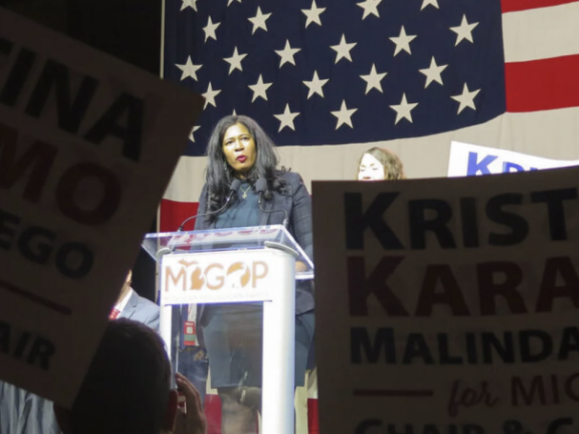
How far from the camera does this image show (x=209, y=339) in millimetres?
2808

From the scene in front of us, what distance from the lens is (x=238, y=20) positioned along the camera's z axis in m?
6.25

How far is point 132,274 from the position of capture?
531 centimetres

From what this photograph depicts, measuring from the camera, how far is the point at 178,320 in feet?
9.41

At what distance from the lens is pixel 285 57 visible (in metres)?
5.97

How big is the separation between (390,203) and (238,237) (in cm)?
181

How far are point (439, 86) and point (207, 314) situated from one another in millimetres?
3099

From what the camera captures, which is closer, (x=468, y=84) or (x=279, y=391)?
(x=279, y=391)

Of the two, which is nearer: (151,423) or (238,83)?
(151,423)

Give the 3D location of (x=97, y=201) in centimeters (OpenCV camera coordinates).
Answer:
(-20, -2, 96)

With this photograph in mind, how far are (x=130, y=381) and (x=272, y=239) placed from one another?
70.5 inches

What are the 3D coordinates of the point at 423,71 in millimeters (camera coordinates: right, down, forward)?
(801, -869, 5539)

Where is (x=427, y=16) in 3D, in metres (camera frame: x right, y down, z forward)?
(0.83, -1.21, 5.60)

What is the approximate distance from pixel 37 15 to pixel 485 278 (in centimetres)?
495

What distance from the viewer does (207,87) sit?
245 inches

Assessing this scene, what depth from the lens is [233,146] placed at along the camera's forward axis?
166 inches

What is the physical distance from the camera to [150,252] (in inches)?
122

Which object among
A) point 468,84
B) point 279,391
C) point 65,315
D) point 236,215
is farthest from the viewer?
point 468,84

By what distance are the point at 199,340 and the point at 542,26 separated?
3369mm

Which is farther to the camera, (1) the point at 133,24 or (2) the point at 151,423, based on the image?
(1) the point at 133,24

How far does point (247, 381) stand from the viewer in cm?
275

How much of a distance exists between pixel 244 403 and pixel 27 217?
1890 mm

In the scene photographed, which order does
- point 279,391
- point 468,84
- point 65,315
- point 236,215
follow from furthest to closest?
point 468,84
point 236,215
point 279,391
point 65,315
